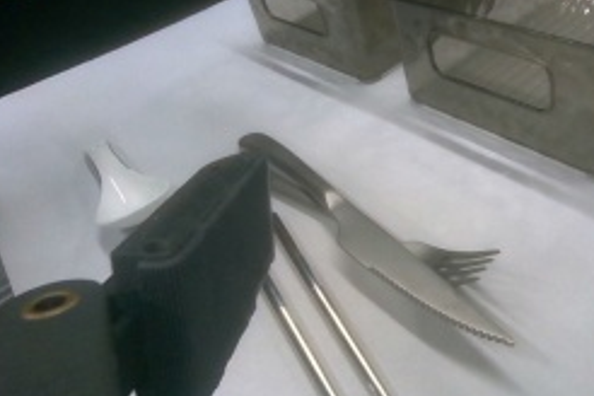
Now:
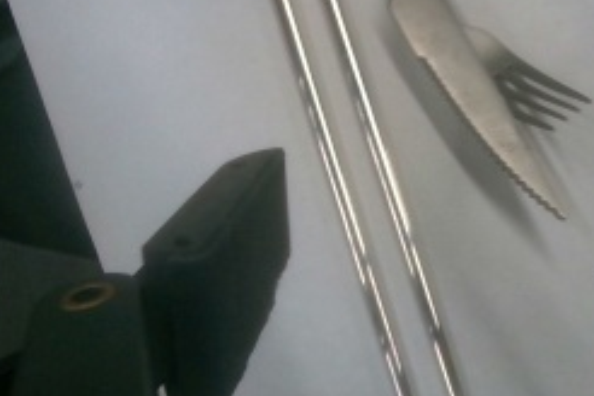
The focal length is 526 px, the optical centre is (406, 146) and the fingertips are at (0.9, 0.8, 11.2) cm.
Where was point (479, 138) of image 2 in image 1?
[427, 308]
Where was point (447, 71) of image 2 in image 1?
[392, 270]
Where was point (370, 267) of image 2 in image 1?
out of view
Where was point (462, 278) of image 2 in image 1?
out of view
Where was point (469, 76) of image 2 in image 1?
[409, 269]
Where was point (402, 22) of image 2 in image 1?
[349, 249]
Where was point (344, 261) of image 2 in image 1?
out of view
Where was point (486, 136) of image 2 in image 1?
[432, 304]
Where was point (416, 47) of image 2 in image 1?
[363, 261]
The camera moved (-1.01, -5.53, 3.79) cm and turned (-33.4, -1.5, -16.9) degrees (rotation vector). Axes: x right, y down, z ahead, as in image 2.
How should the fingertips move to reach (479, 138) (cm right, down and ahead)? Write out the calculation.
In image 1: (427, 308)
Lens distortion: small
With the camera's turn undone = (427, 308) rotated by (33.4, 1.5, 16.9) degrees = (439, -2)
Parallax in y = -2 − 138 = -140 px
Pixels from centre = -2 − 146 = -148 px
Depth = (focal length × move down − pixels from centre × move ahead) ÷ parallax = (526 × (-5.53) − (-148) × 3.79) ÷ (-140) = (-2908.78 − (-560.92)) ÷ (-140) = -2347.86 ÷ (-140) = 16.8 cm
Right of the camera = (x − centre x) × depth ÷ focal length = (479 − 406) × 16.8 ÷ 526 = 2.3 cm
Down from the camera = (y − centre y) × depth ÷ focal length = (138 − 146) × 16.8 ÷ 526 = -0.3 cm
Offset = (right, down, depth) − fingertips = (2.3, -0.3, 16.8) − (0.9, 0.8, 11.2) = (1.4, -1.1, 5.6) cm
If I closed now, would that point be between the fingertips? no
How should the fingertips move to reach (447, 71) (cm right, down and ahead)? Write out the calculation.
In image 1: (392, 270)
Lens distortion: small
With the camera's turn undone = (392, 270) rotated by (33.4, 1.5, 16.9) degrees = (416, -50)
Parallax in y = -50 − 71 = -121 px
Pixels from centre = -50 − 146 = -196 px
Depth = (focal length × move down − pixels from centre × move ahead) ÷ parallax = (526 × (-5.53) − (-196) × 3.79) ÷ (-121) = (-2908.78 − (-742.84)) ÷ (-121) = -2165.94 ÷ (-121) = 17.9 cm
Right of the camera = (x − centre x) × depth ÷ focal length = (447 − 406) × 17.9 ÷ 526 = 1.4 cm
Down from the camera = (y − centre y) × depth ÷ focal length = (71 − 146) × 17.9 ÷ 526 = -2.6 cm
Offset = (right, down, depth) − fingertips = (1.4, -2.6, 17.9) − (0.9, 0.8, 11.2) = (0.5, -3.4, 6.7) cm
If I closed now, would that point be between the fingertips? no
